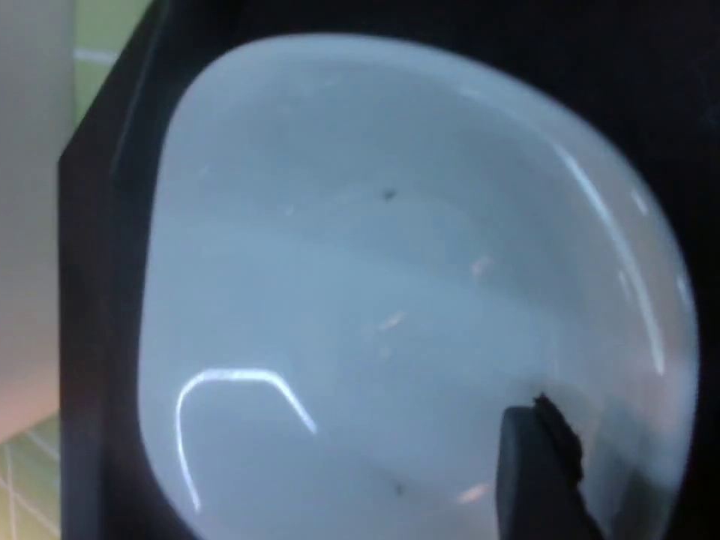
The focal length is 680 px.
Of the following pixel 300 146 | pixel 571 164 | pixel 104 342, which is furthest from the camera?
pixel 104 342

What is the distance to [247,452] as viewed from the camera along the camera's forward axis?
0.181m

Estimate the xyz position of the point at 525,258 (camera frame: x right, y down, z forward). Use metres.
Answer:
(0.033, -0.002, 0.133)

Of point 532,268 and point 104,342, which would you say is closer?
point 532,268

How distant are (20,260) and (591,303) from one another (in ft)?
0.622

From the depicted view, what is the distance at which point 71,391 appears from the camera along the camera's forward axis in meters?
0.207

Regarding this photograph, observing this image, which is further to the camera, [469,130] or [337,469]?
[337,469]

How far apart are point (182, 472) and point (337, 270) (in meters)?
0.073

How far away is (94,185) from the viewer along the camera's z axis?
0.606ft

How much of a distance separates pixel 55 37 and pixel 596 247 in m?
0.189

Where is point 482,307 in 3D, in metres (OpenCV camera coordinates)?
(0.026, 0.008, 0.143)

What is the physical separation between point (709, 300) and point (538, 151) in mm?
40

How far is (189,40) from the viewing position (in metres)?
0.176

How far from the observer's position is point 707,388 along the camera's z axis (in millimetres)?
122

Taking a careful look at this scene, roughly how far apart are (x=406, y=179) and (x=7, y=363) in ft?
0.548

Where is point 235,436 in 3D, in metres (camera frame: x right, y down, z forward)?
(-0.033, 0.045, 0.183)

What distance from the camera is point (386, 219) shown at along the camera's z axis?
0.150 m

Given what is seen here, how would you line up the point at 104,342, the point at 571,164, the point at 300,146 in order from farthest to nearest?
1. the point at 104,342
2. the point at 300,146
3. the point at 571,164

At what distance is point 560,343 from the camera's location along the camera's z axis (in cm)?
13.1

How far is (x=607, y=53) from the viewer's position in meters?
0.125

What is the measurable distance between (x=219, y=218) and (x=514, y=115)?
0.264ft

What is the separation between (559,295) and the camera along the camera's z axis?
13.0 cm
